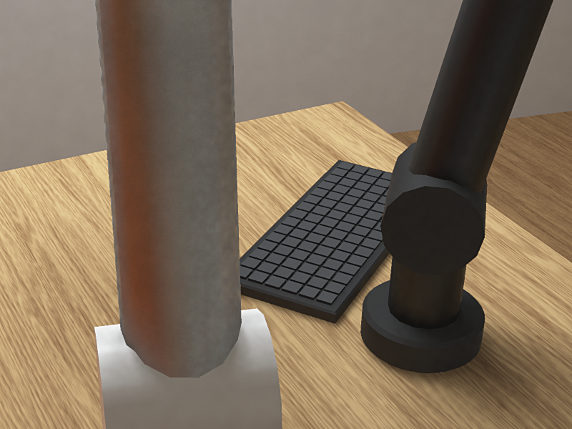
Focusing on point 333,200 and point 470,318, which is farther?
point 333,200

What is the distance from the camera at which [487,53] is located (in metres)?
0.81

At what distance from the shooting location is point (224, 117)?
552 millimetres

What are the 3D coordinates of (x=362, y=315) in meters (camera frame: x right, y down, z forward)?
(0.072, 0.096, 0.981)

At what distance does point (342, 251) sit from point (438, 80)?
29.3cm

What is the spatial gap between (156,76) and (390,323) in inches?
19.30

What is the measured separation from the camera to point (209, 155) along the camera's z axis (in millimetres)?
549

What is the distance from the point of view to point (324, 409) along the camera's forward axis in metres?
0.90

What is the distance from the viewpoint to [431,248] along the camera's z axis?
0.89 m

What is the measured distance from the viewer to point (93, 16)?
2712mm

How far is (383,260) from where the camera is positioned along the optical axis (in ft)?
3.63

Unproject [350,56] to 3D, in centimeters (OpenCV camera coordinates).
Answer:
(18.9, -46.2, 301.4)

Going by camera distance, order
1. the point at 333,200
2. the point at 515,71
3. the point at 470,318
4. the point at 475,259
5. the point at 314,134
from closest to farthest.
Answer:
1. the point at 515,71
2. the point at 470,318
3. the point at 475,259
4. the point at 333,200
5. the point at 314,134

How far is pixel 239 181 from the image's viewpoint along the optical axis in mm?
1255

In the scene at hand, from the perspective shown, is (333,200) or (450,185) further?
(333,200)

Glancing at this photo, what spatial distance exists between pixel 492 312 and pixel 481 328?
3.23 inches

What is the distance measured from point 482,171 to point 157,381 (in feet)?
1.30

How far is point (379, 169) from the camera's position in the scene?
126.2cm

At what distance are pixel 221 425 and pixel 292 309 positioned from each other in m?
0.44

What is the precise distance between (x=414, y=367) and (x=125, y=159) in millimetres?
474

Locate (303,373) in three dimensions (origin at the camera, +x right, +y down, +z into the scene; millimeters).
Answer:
(16, 145, 943)

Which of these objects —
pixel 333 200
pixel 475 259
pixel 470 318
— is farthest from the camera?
pixel 333 200

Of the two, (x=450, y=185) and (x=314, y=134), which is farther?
(x=314, y=134)
